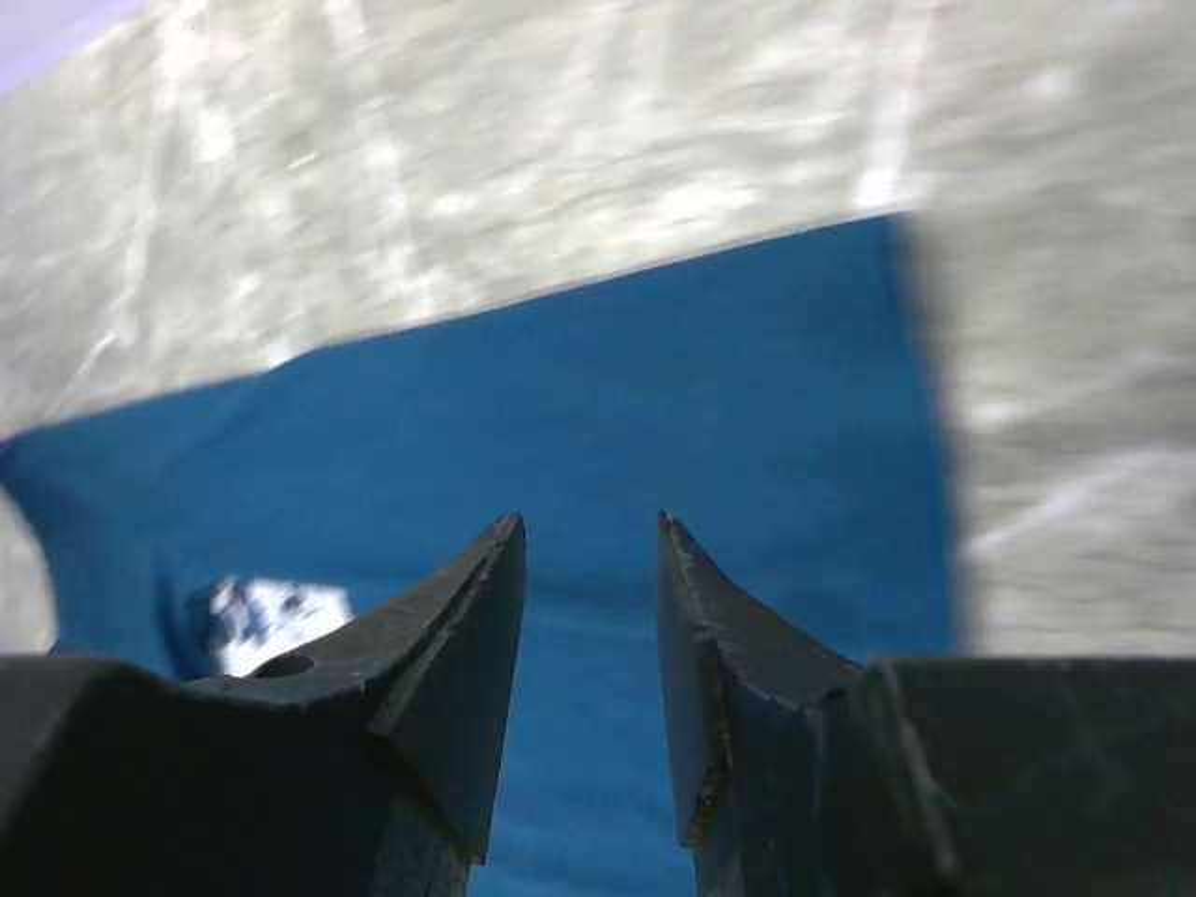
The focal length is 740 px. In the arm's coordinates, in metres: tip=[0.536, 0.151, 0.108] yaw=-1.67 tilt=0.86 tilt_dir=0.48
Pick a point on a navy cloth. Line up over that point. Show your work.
Navy cloth: at (740, 391)
Where the gripper would land: (759, 459)
Error right in the picture ≈ -0.006 m
Error up in the picture ≈ 0.021 m
Picture right, in the arm's axes = (cos(yaw), sin(yaw)) = (cos(-1.67), sin(-1.67)) = (-0.099, -0.995)
Picture up, in the arm's axes = (-sin(yaw), cos(yaw)) = (0.995, -0.099)
Move = error right × picture right + error up × picture up = -0.006 × (-0.099, -0.995) + 0.021 × (0.995, -0.099) = (0.021, 0.004) m
Goal = tip + move = (0.536, 0.151) + (0.021, 0.004) = (0.557, 0.155) m
Length of the move = √(0.021² + 0.004²) = 0.021 m
Lined up before moving (within 0.02 m)? 0.021 ≥ 0.02, so no
